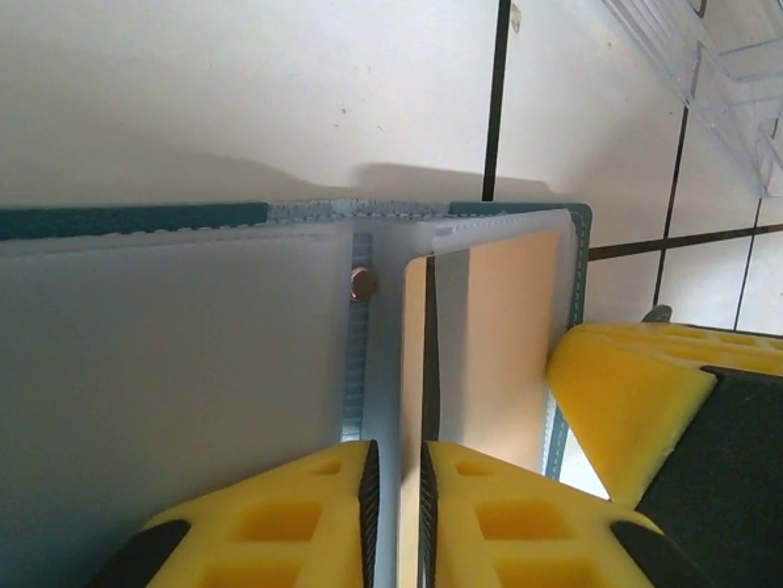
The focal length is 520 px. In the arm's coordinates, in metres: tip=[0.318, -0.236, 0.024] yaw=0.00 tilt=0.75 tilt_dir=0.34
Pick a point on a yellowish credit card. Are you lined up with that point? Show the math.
Yellowish credit card: at (415, 353)
Where the gripper would land if lowered vertically: (400, 464)
Error right in the picture ~ 0.005 m
Error up in the picture ~ 0.020 m
Picture right, in the arm's axes = (cos(yaw), sin(yaw)) = (cos(0.00), sin(0.00)) = (1.000, 0.000)
Picture up, in the arm's axes = (-sin(yaw), cos(yaw)) = (0.000, 1.000)
Move = error right * picture right + error up * picture up = 0.005 * (1.000, 0.000) + 0.020 * (0.000, 1.000) = (0.005, 0.020) m
New position = tip + move = (0.318, -0.236) + (0.005, 0.020) = (0.323, -0.216) m
Length of the move = sqrt(0.005**2 + 0.020**2) = 0.021 m
Lined up (within 0.02 m)? 0.021 >= 0.02, so no
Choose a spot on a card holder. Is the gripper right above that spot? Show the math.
Card holder: at (172, 390)
Where the gripper would land if lowered vertically: (400, 464)
Error right in the picture ~ -0.036 m
Error up in the picture ~ 0.025 m
Picture right, in the arm's axes = (cos(yaw), sin(yaw)) = (cos(0.00), sin(0.00)) = (1.000, 0.000)
Picture up, in the arm's axes = (-sin(yaw), cos(yaw)) = (0.000, 1.000)
Move = error right * picture right + error up * picture up = -0.036 * (1.000, 0.000) + 0.025 * (0.000, 1.000) = (-0.036, 0.025) m
New position = tip + move = (0.318, -0.236) + (-0.036, 0.025) = (0.282, -0.211) m
Length of the move = sqrt((-0.036)**2 + 0.025**2) = 0.044 m
Lined up (within 0.02 m)? 0.044 >= 0.02, so no
